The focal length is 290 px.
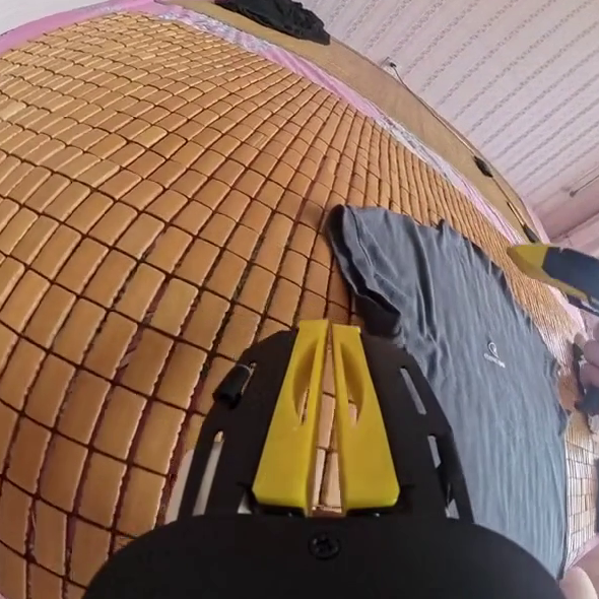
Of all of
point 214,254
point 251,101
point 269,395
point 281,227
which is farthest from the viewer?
point 251,101

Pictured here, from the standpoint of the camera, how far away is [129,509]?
0.105m

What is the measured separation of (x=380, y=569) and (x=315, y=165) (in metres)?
0.354

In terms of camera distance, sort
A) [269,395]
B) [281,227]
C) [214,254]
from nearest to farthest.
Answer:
[269,395], [214,254], [281,227]

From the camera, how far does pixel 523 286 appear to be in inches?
21.45

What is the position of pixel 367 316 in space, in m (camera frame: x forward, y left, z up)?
(0.235, -0.057, -0.014)

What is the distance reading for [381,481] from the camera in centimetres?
5.8

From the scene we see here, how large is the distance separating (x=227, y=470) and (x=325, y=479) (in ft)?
0.402

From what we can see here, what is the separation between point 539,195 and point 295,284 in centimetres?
202.0

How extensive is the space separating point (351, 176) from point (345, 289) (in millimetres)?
191

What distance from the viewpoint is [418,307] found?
28.5cm

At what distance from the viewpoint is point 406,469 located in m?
0.059

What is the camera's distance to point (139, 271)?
0.168m

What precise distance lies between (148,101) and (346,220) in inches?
10.39

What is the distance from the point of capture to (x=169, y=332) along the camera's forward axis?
0.160 metres

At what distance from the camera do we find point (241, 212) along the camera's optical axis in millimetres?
234

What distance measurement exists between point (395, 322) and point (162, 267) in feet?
0.599

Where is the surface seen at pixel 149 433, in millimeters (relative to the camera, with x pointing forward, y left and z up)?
(130, 81, -68)

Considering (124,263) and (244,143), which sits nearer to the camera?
(124,263)

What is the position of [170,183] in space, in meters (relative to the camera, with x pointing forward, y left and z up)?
(0.215, 0.108, 0.096)

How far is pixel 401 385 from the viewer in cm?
8.4

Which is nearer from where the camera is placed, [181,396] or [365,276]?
[181,396]

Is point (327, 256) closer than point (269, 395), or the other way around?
point (269, 395)
